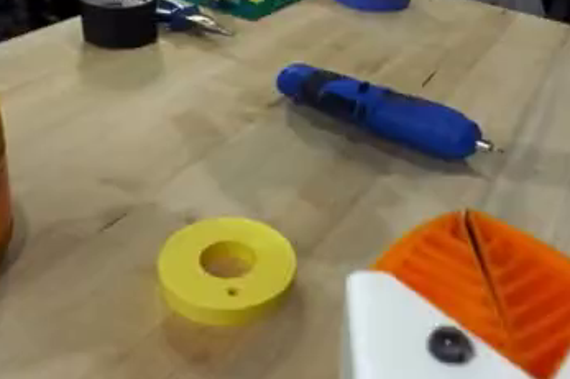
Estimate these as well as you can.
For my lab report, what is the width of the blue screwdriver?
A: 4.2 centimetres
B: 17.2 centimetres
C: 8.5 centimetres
A
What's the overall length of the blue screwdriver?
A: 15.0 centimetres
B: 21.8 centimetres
B
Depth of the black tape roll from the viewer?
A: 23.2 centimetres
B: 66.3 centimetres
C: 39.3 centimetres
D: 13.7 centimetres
B
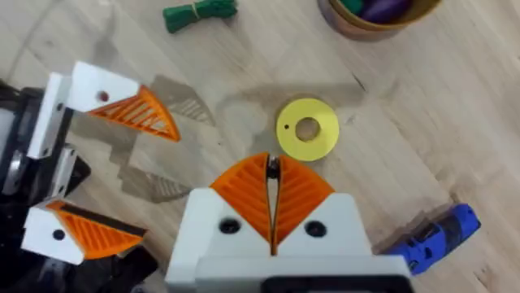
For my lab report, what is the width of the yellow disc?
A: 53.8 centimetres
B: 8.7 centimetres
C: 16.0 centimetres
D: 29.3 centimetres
B
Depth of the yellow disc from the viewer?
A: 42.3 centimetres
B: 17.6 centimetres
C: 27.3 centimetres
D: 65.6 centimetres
A
